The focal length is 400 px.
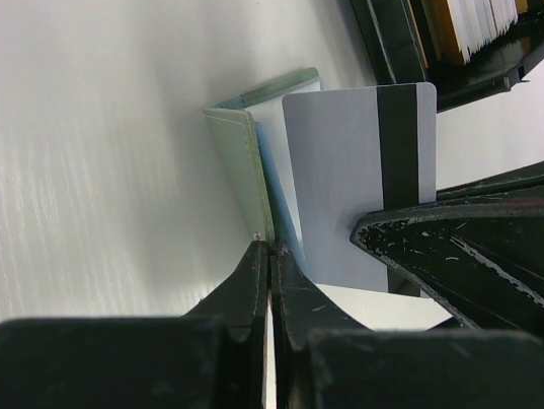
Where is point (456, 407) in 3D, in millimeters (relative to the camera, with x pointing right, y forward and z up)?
(14, 30, -15)

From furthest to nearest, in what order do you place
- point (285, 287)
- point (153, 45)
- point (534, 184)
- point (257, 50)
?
point (257, 50) > point (153, 45) > point (534, 184) > point (285, 287)

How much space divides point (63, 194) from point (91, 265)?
0.035 m

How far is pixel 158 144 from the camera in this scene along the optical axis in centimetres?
19.5

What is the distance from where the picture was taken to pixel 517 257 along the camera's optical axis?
5.07 inches

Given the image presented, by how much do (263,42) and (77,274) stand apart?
0.157m

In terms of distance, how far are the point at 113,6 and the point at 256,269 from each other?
0.146 m

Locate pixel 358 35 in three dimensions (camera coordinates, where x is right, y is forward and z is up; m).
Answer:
(0.058, 0.264, 0.114)

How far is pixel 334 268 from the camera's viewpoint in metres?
0.165

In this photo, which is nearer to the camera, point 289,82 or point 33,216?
point 33,216

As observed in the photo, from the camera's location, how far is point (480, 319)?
13.7 cm

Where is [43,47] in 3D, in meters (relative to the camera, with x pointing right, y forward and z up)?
(-0.097, 0.165, 0.067)

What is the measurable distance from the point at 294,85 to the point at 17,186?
153 millimetres

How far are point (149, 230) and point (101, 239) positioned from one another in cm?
2.2

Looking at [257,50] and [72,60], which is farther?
[257,50]

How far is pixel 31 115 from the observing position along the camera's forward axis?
16.4 cm

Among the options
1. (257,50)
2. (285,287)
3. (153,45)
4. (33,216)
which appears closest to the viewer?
(285,287)

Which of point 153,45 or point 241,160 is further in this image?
point 153,45

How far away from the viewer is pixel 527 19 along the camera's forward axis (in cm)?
29.4

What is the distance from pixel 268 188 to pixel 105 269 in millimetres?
95

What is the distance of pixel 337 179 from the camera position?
150 millimetres

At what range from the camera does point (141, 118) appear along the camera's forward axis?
19.0cm

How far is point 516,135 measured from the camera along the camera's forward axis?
0.391 metres
